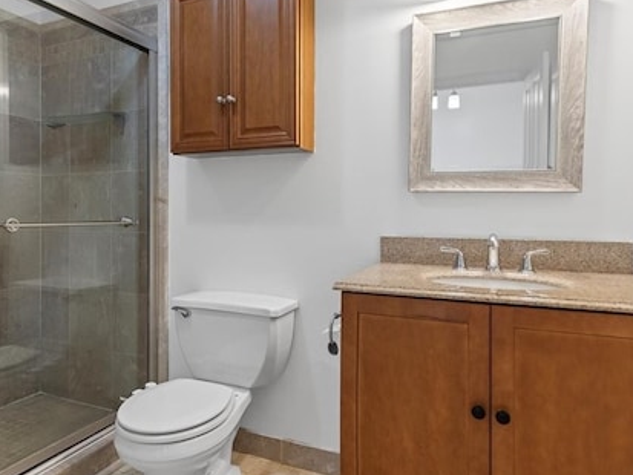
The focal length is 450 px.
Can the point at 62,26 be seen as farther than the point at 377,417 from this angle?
Yes

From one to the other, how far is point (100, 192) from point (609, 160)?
2.12 meters

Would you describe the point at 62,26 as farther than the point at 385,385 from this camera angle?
Yes

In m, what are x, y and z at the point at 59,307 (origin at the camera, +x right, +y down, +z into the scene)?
(-1.28, 0.34, 2.20)

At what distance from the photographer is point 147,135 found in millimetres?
2180

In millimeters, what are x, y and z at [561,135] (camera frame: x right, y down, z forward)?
(830, -351, 1567)

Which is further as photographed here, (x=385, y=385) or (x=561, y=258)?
(x=561, y=258)

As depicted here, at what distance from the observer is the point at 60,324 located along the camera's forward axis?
2.21 m

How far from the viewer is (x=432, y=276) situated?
1.51 meters

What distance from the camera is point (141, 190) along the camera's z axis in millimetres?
2195

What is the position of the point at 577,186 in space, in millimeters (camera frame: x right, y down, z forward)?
(871, -178, 1563)

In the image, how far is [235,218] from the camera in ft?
6.67

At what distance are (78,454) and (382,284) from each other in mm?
1454

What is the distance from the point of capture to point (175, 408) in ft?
4.97

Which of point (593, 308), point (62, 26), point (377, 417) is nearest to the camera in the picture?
point (593, 308)

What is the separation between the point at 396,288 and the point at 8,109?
6.14 feet

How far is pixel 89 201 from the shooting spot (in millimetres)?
2153

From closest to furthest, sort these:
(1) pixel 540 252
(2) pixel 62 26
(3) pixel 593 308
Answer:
1. (3) pixel 593 308
2. (1) pixel 540 252
3. (2) pixel 62 26

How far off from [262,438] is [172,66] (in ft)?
5.49

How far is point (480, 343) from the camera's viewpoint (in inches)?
45.5

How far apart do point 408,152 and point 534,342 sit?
86 cm

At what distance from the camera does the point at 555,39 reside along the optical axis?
5.12 feet

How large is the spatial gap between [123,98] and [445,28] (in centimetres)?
152
